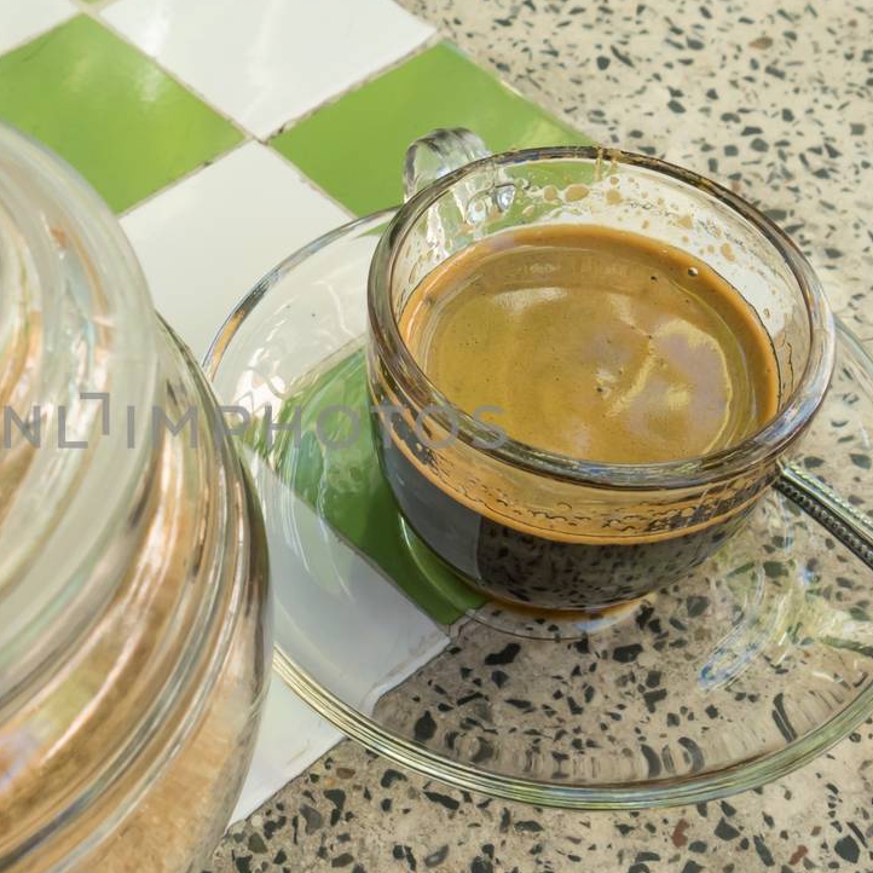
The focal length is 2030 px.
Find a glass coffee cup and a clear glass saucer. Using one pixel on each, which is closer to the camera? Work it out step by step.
Glass coffee cup: pixel (542, 491), depth ~ 28.6 cm
Clear glass saucer: pixel (565, 676), depth ~ 32.0 cm
Comparison: 28.6 < 32.0
Closer: glass coffee cup
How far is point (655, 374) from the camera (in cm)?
31.3
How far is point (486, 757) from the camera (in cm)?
31.0
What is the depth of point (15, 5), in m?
0.410
